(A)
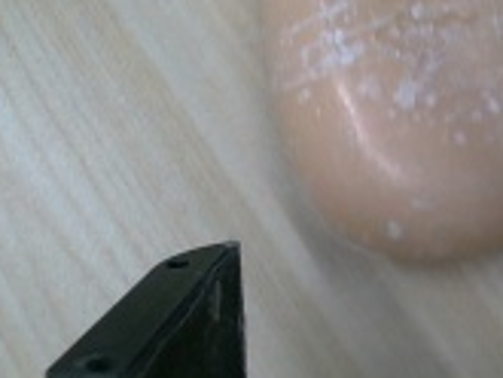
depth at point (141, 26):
151 mm
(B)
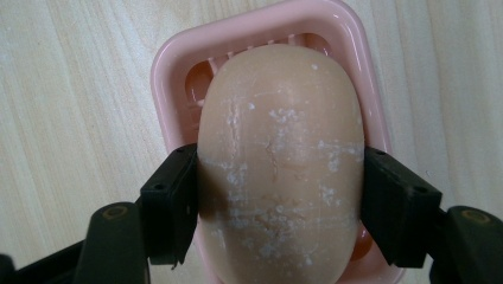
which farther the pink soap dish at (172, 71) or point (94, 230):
The pink soap dish at (172, 71)
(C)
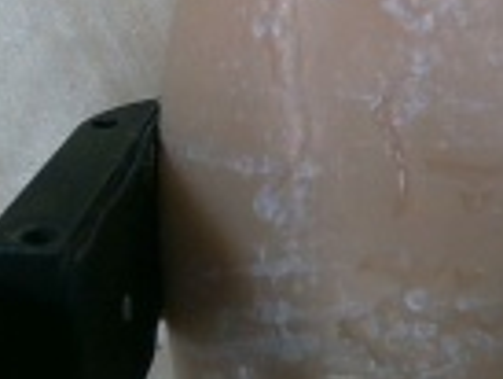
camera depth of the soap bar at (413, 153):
70 mm
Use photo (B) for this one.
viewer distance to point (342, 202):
75 mm
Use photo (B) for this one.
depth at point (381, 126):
96 mm
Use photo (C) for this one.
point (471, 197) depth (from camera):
70 mm
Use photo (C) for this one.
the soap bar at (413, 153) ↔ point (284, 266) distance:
16 mm
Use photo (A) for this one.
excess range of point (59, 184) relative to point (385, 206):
40 mm
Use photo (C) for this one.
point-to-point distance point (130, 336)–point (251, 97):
26 mm
